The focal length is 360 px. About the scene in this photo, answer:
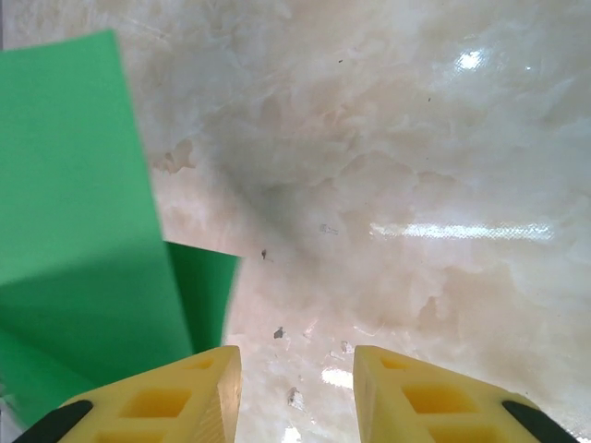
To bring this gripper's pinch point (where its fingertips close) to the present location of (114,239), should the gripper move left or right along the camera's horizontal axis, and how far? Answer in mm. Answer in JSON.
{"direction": "left", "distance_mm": 70}

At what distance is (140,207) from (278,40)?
0.167 m

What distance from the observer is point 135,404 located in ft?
0.222

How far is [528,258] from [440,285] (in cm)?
4.1

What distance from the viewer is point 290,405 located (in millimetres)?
241

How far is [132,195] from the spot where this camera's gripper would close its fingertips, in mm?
92

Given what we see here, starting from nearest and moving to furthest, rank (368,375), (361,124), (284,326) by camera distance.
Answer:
(368,375) → (361,124) → (284,326)

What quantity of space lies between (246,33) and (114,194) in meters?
0.183

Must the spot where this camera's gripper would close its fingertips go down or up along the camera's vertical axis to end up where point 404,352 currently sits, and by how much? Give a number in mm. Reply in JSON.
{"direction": "down", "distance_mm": 33}

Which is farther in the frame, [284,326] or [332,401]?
[284,326]

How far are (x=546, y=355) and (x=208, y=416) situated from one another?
157 millimetres

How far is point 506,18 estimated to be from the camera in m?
0.166

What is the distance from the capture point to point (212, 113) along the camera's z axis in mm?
286

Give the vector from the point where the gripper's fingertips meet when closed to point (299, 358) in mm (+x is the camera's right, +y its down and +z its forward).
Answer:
(2, 51, 143)

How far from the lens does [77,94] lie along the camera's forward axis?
5.41 inches

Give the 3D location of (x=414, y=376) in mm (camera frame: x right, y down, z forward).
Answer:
(24, 30, 72)

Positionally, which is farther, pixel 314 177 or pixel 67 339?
pixel 314 177

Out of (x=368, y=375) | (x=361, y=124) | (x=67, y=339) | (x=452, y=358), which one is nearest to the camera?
(x=368, y=375)

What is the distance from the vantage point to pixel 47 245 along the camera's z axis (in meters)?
0.136

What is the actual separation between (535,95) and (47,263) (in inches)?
8.40

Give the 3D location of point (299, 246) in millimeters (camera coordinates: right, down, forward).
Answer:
(2, 14, 236)

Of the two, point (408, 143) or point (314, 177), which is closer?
point (408, 143)

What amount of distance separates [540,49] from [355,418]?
0.694 ft

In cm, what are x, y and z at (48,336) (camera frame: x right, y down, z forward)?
(-9.3, 4.2, 13.5)

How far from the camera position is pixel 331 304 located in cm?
22.2

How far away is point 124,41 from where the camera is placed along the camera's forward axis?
0.369m

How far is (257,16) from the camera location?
258mm
